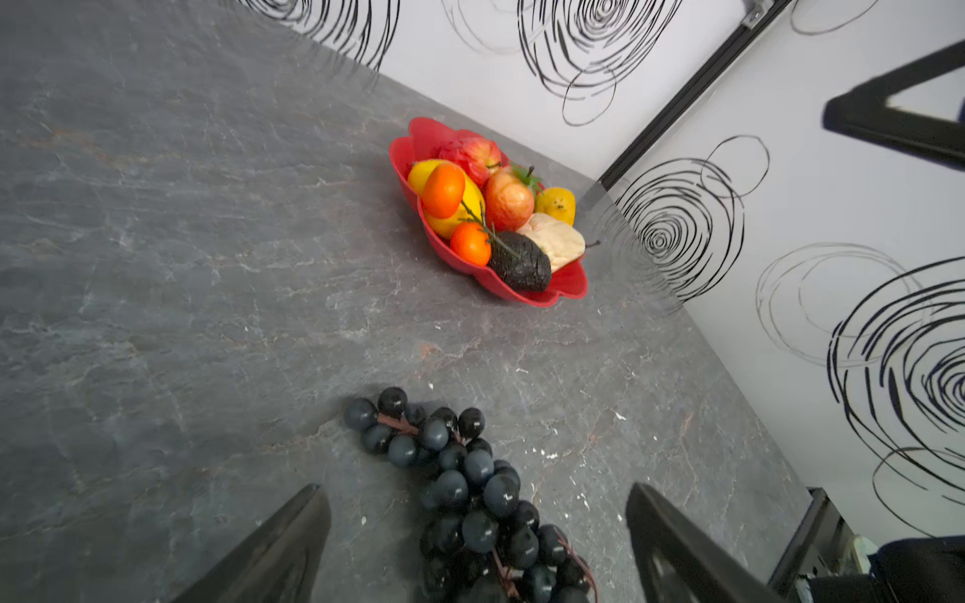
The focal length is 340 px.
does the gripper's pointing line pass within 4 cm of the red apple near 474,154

no

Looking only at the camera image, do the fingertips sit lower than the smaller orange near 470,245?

yes

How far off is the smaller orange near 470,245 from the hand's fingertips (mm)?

approx. 223 mm

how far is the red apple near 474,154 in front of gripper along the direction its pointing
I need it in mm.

approx. 322 mm

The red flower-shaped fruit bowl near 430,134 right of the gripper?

no

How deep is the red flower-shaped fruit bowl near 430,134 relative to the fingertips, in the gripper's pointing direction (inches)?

approx. 14.0 in

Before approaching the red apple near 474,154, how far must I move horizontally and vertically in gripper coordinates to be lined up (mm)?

1 mm left, then 63 mm up

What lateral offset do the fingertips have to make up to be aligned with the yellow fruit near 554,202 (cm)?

9.3 cm right

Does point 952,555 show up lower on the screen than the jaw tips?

yes

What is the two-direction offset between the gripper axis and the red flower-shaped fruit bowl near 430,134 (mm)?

49 mm left, then 79 mm up

